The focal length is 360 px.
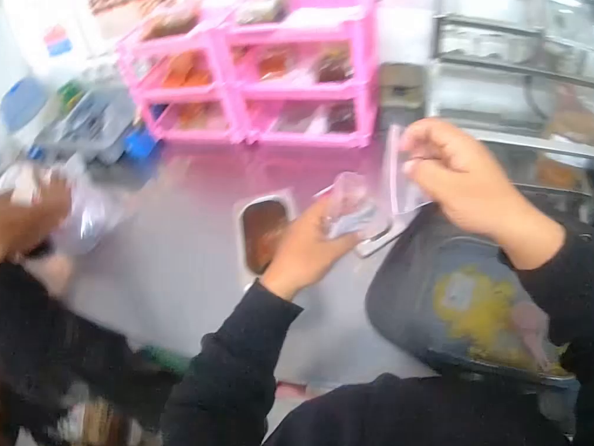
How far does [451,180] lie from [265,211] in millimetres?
462

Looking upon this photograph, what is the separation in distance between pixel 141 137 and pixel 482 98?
36.60 inches

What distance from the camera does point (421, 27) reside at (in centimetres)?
65.5

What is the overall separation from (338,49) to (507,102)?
43.1 centimetres

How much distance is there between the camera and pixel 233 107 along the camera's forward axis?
0.810m

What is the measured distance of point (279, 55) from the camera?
32.03 inches

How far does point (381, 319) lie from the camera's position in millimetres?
568

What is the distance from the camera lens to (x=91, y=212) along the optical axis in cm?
69.7

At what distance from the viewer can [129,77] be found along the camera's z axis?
0.834 metres

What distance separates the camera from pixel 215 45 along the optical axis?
68.1cm

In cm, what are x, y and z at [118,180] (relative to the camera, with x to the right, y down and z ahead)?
(-56.8, -12.0, 102.9)

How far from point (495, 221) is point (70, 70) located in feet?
5.044

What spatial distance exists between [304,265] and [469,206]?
0.193 meters

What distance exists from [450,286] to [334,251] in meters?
0.239

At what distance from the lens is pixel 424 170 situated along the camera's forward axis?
0.806 ft

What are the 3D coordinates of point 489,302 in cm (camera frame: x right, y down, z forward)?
(28.4, 12.6, 47.9)

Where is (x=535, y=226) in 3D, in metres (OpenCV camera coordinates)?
(0.178, 0.005, 0.229)

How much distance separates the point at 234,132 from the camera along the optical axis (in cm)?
85.9
